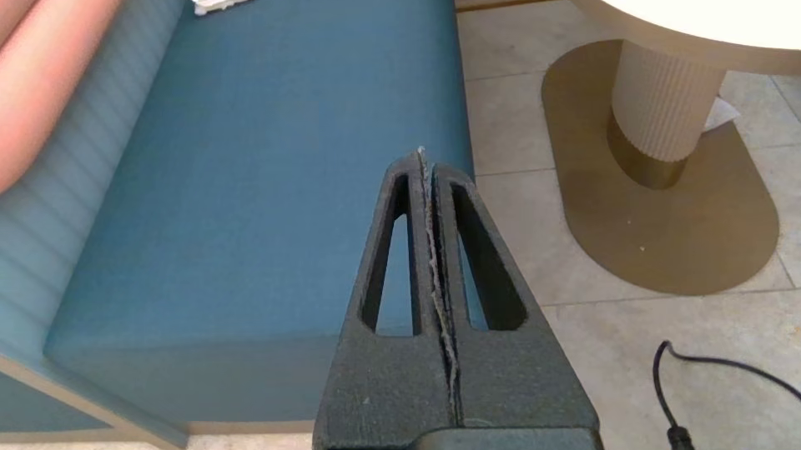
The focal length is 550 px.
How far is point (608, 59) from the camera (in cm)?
129.3
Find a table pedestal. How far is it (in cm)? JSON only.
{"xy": [670, 211], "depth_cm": 101.5}
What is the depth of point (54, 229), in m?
0.752
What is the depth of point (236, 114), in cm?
88.5
